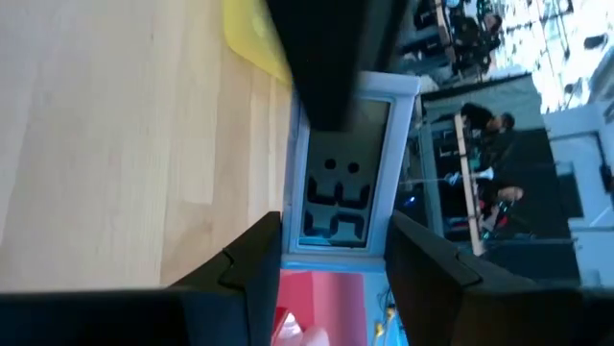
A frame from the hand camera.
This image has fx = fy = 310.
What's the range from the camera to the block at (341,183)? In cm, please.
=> Its depth is about 9.5cm.
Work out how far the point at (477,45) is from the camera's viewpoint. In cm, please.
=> Looks like 343.4cm.
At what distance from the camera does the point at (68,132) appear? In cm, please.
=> The depth is 19.9cm.
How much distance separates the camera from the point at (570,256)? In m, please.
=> That's 2.859m.
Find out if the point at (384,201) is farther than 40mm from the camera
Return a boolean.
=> True
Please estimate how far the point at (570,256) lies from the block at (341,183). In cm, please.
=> Roughly 376.4cm in a straight line.
